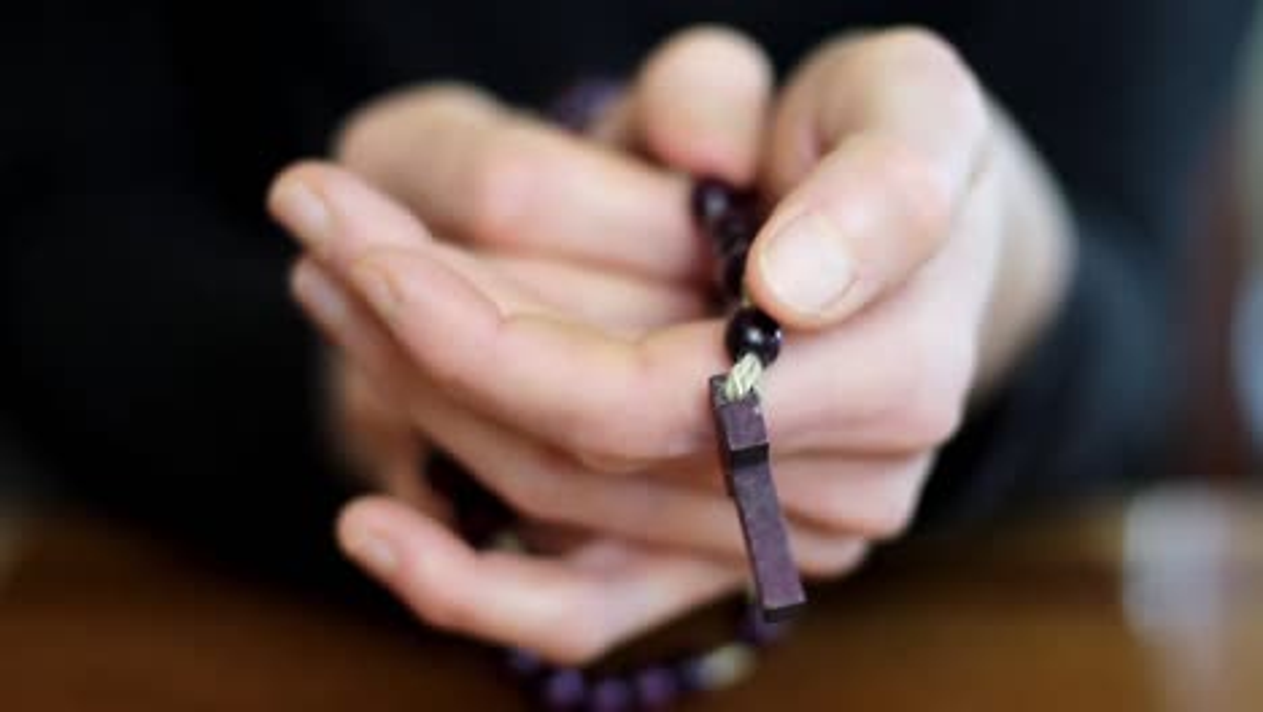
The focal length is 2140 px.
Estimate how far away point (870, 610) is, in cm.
42.3
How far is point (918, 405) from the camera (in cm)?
34.0
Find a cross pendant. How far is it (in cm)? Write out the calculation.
Position in the image: (756, 500)
Opposite edges: (724, 376), (783, 618)
Size in pixels = √((783 − 724)² + (618 − 376)²) = 249 px
Actual size ≈ 3.5 cm
Depth = focal length × actual size ÷ size in pixels = 2140 × 3.5 ÷ 249 = 30.1 cm
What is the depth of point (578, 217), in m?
0.379
